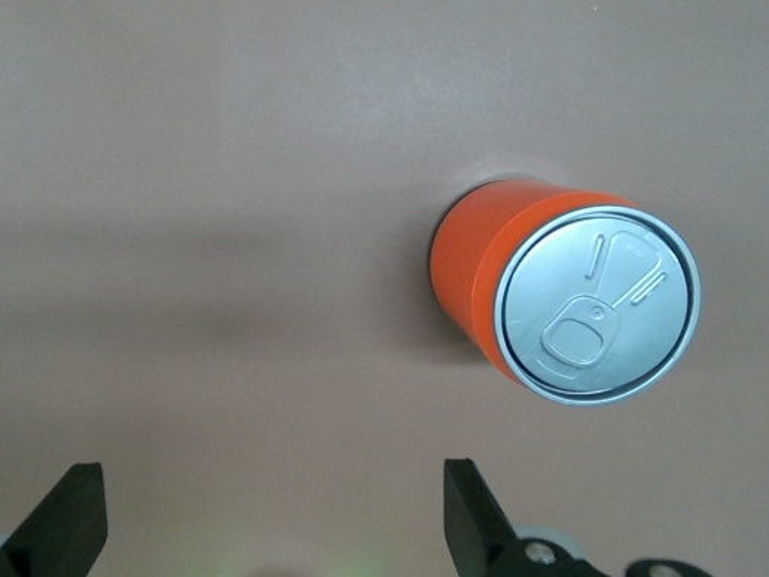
[request] Determine whether the grey pull-tab lid is positioned to the right of the gripper in the frame. Write 1 for yes and 0 for no.
[reply] 1
[request] How far is the grey pull-tab lid beyond where the jaws currently end, along the gripper axis? A rough figure will do.
[reply] 28 cm
